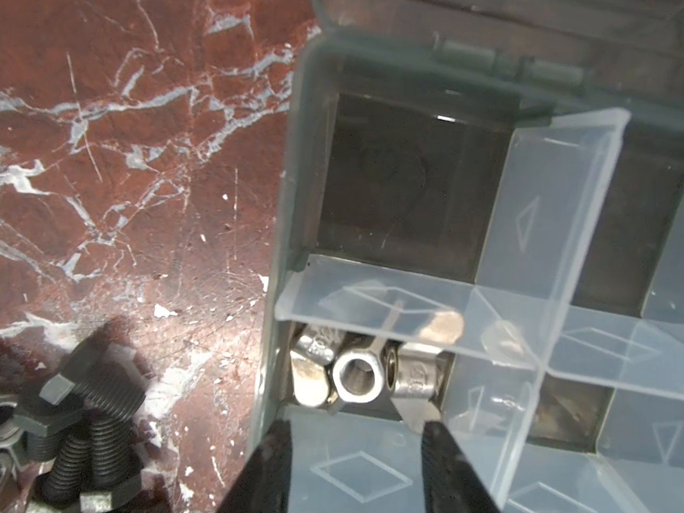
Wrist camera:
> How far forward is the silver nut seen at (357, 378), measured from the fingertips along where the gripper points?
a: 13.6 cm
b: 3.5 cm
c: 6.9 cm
b: 3.5 cm
